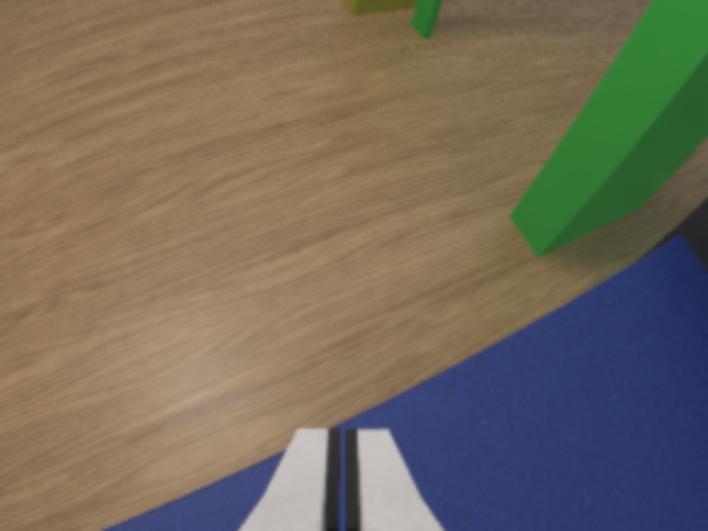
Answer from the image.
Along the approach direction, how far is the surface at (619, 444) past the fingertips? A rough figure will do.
20 centimetres

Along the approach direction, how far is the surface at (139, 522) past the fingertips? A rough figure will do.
13 centimetres

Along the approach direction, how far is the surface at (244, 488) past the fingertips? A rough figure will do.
16 centimetres

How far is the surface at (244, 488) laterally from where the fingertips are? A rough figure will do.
7 centimetres left

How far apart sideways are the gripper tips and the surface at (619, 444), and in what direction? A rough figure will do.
22 centimetres right

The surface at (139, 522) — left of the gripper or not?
yep

